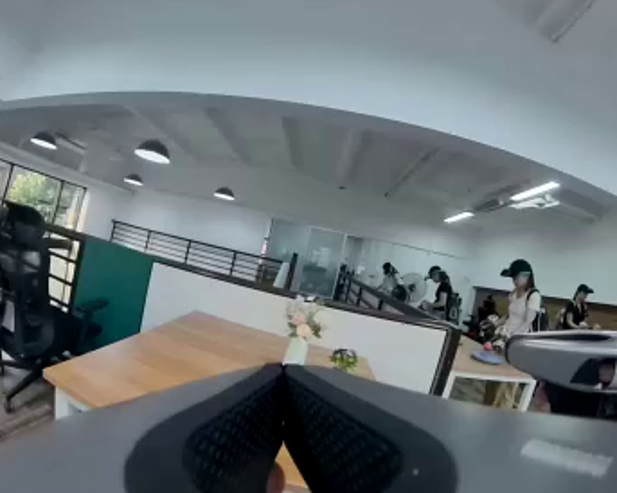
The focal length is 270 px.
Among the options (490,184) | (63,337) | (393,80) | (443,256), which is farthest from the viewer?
(443,256)

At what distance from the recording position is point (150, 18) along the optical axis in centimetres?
168.4

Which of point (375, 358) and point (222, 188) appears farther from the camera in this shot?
point (222, 188)

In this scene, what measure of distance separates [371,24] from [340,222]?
16.182 feet

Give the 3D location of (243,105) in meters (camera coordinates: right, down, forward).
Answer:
(-0.430, -0.970, 1.690)

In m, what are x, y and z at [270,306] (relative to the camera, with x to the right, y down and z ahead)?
(-0.204, 0.333, 1.465)

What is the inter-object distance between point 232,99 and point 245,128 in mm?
3417

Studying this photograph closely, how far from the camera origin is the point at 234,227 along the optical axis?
646.2 cm

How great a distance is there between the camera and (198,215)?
642.9 centimetres

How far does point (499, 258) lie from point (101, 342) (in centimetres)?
691.7

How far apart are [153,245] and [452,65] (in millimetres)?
6995

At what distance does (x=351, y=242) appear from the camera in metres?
6.47

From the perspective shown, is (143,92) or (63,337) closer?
(63,337)

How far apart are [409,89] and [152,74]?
1.85 metres

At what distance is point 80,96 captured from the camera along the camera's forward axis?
169.6 centimetres

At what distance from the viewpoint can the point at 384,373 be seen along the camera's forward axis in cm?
145.4

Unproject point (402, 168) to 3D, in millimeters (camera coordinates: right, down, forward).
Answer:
(1875, -1540, 5201)

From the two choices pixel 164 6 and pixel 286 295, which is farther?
pixel 164 6

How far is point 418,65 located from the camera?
5.160 ft

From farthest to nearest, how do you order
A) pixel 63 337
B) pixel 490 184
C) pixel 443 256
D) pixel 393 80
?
pixel 443 256
pixel 490 184
pixel 393 80
pixel 63 337

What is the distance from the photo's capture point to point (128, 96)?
5.538ft

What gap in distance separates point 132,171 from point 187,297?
19.026 ft

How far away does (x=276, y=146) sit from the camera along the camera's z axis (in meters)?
5.31
